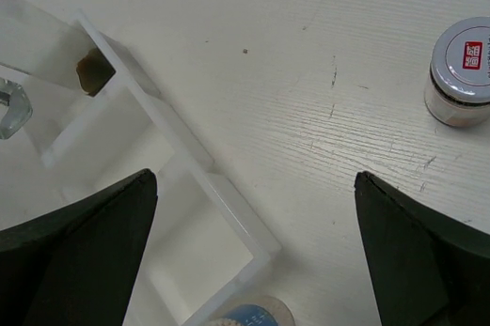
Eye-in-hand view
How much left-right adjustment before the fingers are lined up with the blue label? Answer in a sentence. Compared with the fingertips, the blue label sits off to the side by 0.8 cm left.
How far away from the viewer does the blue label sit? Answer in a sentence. The range from the camera to the blue label is 30.5 cm.
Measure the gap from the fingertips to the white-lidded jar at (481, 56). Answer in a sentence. The Euclidean distance from the gripper fingertips to the white-lidded jar at (481, 56) is 20.1 cm.
